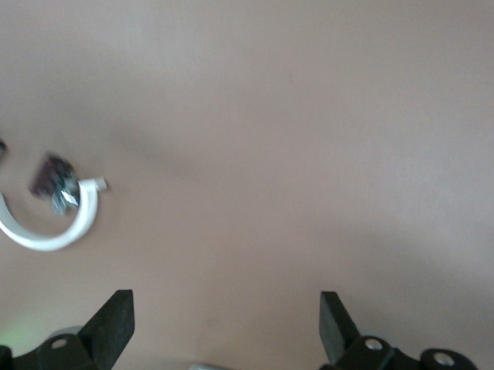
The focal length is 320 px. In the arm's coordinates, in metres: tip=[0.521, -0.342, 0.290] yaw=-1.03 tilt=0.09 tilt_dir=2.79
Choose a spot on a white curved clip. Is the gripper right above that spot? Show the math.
White curved clip: pixel (37, 242)
Where the gripper would land: (254, 202)
Offset right in the image ~ -0.329 m
Offset up in the image ~ -0.057 m
Image right, in the arm's axes = (cos(yaw), sin(yaw)) = (cos(-1.03), sin(-1.03)) = (0.515, -0.857)
Image up, in the arm's axes = (-sin(yaw), cos(yaw)) = (0.857, 0.515)
Move = offset right * image right + offset up * image up = -0.329 * (0.515, -0.857) + (-0.057) * (0.857, 0.515) = (-0.218, 0.253) m
Goal = tip + move = (0.521, -0.342) + (-0.218, 0.253) = (0.303, -0.089) m
Length of the move = sqrt((-0.218)**2 + 0.253**2) = 0.334 m
Lined up (within 0.02 m)? 0.334 >= 0.02, so no
